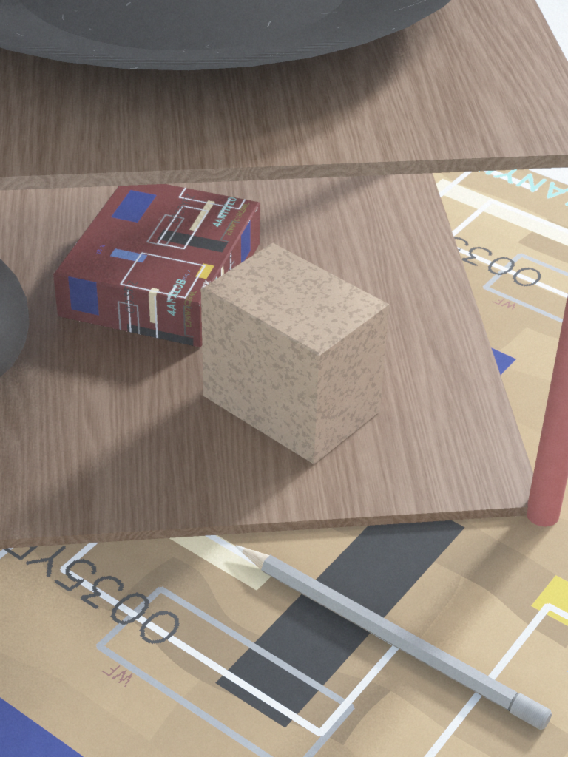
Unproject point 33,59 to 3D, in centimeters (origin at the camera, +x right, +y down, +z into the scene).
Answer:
(-9.1, -11.7, 51.2)

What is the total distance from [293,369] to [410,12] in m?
0.15

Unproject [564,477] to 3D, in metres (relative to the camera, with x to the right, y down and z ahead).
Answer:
(0.113, 0.040, 0.565)

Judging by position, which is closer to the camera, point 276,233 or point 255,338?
point 255,338

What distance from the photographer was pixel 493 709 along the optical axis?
512 mm

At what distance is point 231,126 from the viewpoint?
1.574 ft

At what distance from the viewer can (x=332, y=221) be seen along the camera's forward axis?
73.7 cm

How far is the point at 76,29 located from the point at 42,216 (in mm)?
224

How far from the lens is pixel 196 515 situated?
1.888 ft

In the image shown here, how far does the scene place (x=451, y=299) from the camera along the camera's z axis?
0.69 m

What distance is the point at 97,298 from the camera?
65.6cm

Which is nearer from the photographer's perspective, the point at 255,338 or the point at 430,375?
the point at 255,338

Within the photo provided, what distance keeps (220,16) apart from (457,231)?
24.6cm

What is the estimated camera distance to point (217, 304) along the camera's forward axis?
58.8 cm

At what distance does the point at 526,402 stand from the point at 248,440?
0.429ft

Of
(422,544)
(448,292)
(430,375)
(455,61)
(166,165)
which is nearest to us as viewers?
(166,165)

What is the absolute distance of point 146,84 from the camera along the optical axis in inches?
19.68

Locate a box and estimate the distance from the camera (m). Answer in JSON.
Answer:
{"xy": [293, 350], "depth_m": 0.568}
